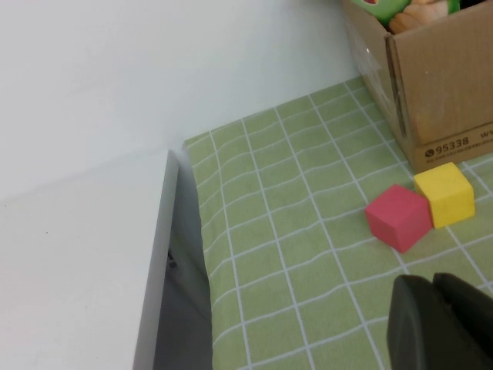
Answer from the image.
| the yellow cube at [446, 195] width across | 0.038 m |
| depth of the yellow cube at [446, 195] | 0.412 m |
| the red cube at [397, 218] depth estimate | 0.412 m |
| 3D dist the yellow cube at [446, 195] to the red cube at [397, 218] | 0.047 m |
